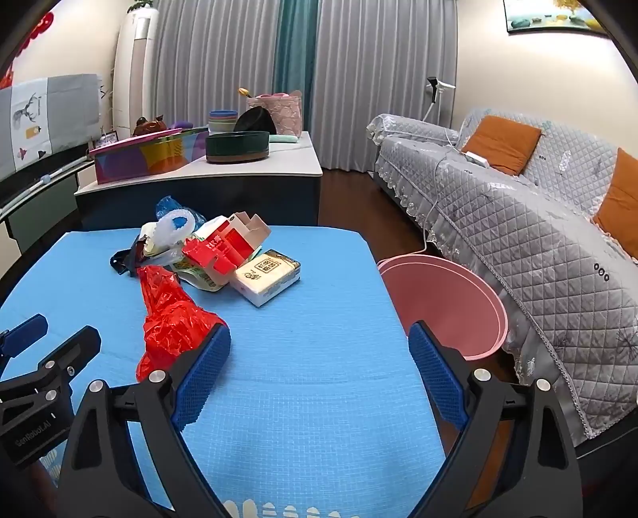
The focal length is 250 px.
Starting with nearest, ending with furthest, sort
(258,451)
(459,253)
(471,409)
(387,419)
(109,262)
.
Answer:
1. (471,409)
2. (258,451)
3. (387,419)
4. (109,262)
5. (459,253)

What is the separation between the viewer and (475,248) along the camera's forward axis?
0.659m

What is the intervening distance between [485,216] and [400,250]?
46.2 cm

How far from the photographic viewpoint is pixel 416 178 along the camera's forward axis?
1.064 metres

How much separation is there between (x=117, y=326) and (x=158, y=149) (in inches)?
13.49

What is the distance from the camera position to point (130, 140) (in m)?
0.325

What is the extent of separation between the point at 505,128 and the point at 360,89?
1311 millimetres

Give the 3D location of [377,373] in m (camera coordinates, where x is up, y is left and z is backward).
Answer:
(-0.104, -0.054, -0.206)

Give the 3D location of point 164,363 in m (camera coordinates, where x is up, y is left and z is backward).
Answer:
(-0.080, 0.121, -0.153)

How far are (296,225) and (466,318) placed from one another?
0.381 meters

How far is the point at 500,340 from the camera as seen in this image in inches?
10.63

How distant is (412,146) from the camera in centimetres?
118.1

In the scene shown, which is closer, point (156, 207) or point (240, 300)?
point (240, 300)

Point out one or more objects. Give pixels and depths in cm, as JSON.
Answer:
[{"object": "tissue pack", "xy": [267, 279], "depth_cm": 27.2}, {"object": "mat", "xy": [311, 418], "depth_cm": 16.7}, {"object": "grey quilted sofa", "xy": [518, 223], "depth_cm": 47.2}, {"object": "pink bin", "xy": [443, 303], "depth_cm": 46.3}, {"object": "red bag", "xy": [172, 323], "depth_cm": 15.9}]

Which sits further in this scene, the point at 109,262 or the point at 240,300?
the point at 109,262

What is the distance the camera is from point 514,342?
46.2 cm

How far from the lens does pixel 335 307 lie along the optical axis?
278mm

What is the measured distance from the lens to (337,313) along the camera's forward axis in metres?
0.270
